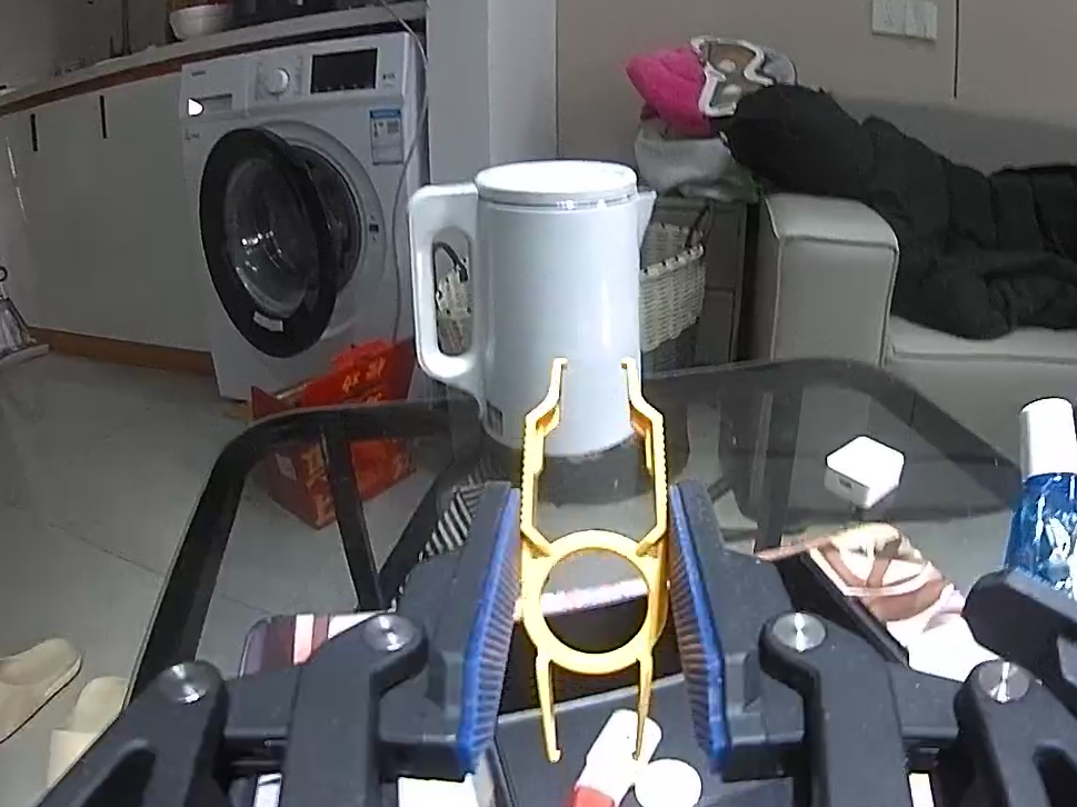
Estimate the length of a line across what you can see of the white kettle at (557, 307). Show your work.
Real size ~ 18.7 cm
Edge pixels: (413, 294), (638, 315)
Size in pixels = sqrt((638 - 413)**2 + (315 - 294)**2) = 226 px
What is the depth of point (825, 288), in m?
0.963
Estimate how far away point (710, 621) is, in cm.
8.7
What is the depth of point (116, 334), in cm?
170.1
